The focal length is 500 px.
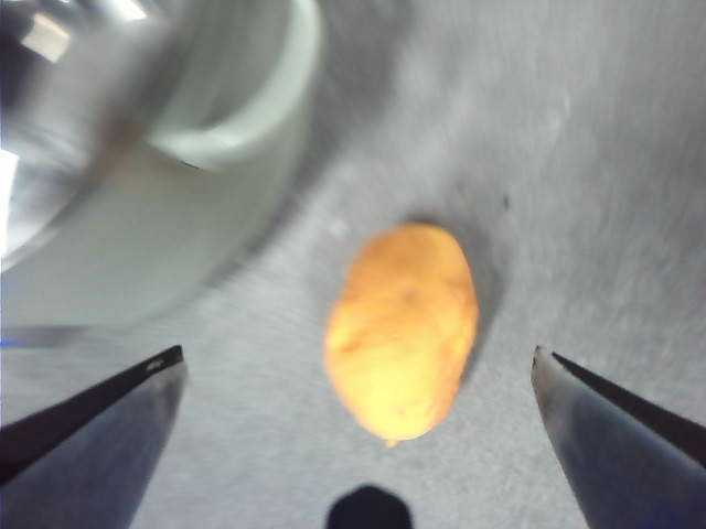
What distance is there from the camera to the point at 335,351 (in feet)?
0.70

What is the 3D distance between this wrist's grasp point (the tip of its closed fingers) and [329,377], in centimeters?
13.3

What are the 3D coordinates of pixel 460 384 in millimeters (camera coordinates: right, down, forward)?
(49, 61, 249)

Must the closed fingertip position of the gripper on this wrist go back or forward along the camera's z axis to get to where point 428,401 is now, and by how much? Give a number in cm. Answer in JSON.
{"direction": "forward", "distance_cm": 6.8}

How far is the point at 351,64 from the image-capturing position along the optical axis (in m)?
0.28

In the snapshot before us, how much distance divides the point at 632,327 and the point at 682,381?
0.03 m

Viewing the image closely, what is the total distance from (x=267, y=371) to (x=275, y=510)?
7.1cm

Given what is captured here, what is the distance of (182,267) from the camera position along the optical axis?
218 millimetres

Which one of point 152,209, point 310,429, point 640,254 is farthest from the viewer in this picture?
point 310,429

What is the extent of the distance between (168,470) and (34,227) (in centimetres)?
17.8

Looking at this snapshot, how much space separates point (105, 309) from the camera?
8.23 inches

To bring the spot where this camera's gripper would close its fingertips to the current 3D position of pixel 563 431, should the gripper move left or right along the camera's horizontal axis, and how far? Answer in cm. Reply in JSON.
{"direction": "right", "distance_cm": 4.7}

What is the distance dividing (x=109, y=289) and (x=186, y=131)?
77mm

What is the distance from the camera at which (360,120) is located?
27.2 centimetres

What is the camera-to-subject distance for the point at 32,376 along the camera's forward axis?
0.29 metres

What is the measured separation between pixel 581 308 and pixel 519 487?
0.299ft

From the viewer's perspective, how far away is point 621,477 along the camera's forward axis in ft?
0.32

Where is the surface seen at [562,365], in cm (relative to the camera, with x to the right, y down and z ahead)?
(4.7, 2.4, 11.8)

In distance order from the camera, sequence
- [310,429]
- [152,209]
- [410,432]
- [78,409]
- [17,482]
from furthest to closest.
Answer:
[310,429], [410,432], [152,209], [78,409], [17,482]

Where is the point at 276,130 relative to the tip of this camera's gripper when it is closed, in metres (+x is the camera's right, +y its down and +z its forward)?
(-0.027, -0.067, 0.022)

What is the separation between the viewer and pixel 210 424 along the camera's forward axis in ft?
0.89

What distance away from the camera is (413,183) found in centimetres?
26.2

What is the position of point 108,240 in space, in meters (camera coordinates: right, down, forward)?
(-0.085, -0.007, 0.168)

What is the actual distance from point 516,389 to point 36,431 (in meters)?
0.21

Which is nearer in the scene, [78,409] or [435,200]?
[78,409]

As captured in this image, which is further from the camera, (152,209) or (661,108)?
(661,108)

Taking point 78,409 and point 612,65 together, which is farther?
point 612,65
